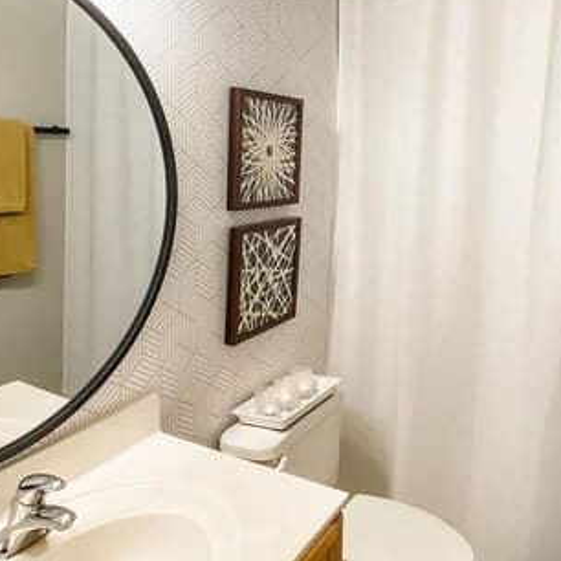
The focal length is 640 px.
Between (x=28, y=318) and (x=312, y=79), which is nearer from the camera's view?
(x=28, y=318)

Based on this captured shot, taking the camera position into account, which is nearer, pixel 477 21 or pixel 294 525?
pixel 294 525

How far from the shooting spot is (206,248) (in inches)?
65.4

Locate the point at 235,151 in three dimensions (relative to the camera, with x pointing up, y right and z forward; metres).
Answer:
(0.33, -0.11, 1.67)

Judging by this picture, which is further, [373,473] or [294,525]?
[373,473]

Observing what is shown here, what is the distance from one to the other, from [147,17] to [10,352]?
0.75 m

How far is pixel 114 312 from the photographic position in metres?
1.42

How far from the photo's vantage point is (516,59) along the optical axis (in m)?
1.93

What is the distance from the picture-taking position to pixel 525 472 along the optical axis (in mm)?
2039

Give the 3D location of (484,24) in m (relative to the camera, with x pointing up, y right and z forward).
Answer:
(0.80, 0.64, 1.97)

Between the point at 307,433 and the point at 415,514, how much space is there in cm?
40

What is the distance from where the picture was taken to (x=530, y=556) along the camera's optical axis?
2.06 m

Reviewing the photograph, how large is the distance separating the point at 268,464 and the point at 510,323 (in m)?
0.92

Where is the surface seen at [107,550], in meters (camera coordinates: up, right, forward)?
(-0.50, -0.32, 1.20)

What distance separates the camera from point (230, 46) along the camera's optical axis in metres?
1.65

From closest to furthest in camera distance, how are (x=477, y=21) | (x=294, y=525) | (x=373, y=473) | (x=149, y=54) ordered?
1. (x=294, y=525)
2. (x=149, y=54)
3. (x=477, y=21)
4. (x=373, y=473)

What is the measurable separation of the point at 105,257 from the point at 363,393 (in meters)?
1.23

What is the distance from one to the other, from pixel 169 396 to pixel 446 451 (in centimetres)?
109

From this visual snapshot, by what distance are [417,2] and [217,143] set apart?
0.91 m

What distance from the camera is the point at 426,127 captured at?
2087mm

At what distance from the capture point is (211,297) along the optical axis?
170cm

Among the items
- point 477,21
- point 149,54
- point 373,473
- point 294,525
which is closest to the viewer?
point 294,525

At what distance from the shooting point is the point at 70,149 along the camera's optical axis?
1.31m
